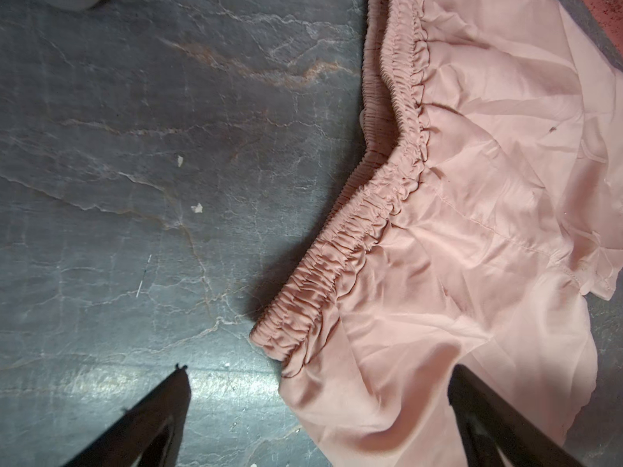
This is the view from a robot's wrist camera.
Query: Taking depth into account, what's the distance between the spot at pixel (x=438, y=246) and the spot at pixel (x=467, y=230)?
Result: The spot at pixel (x=438, y=246) and the spot at pixel (x=467, y=230) sit about 3.0 centimeters from each other.
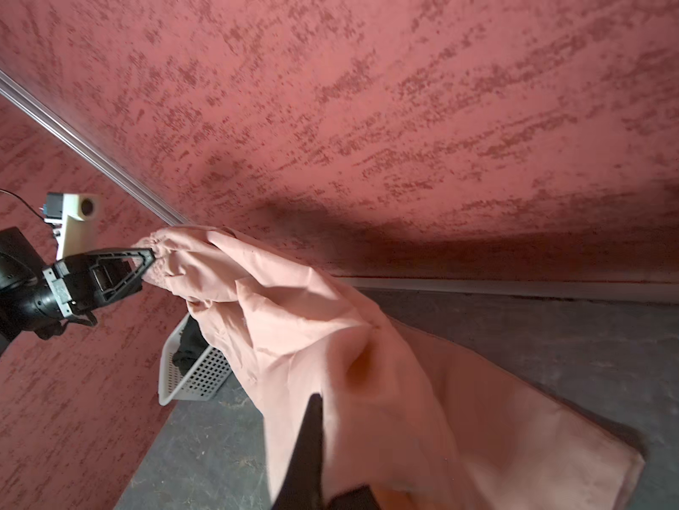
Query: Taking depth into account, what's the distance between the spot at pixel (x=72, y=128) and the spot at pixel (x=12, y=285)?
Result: The spot at pixel (x=72, y=128) and the spot at pixel (x=12, y=285) sit about 52.3 centimeters from each other.
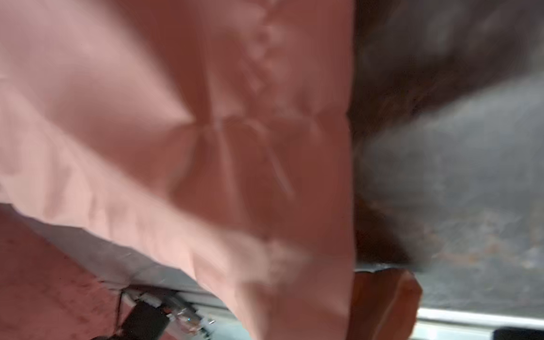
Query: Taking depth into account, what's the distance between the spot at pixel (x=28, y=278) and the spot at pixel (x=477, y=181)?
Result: The spot at pixel (x=28, y=278) and the spot at pixel (x=477, y=181) sit about 86.0 centimeters from each other.
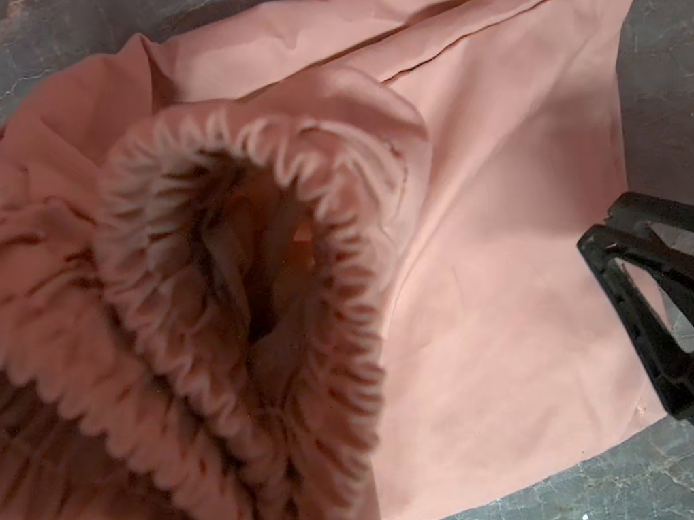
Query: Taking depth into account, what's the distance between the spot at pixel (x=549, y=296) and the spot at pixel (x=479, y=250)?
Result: The spot at pixel (x=549, y=296) and the spot at pixel (x=479, y=250) sit about 6.0 centimeters from each other.
